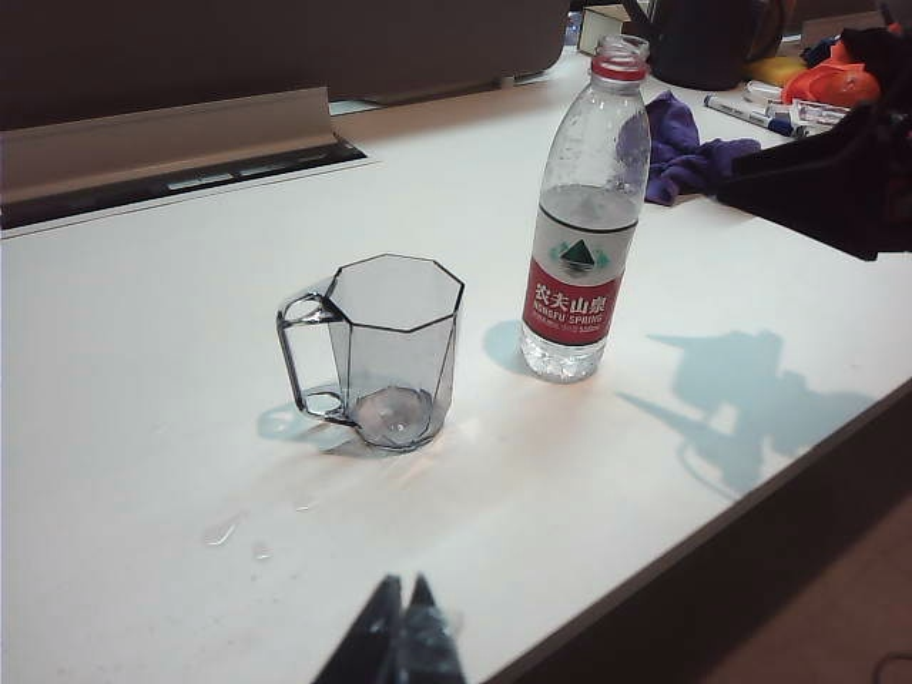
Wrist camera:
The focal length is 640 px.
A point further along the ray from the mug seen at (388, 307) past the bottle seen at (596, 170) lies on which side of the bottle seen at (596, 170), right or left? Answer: right
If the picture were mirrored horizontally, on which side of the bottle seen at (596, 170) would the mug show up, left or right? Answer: right
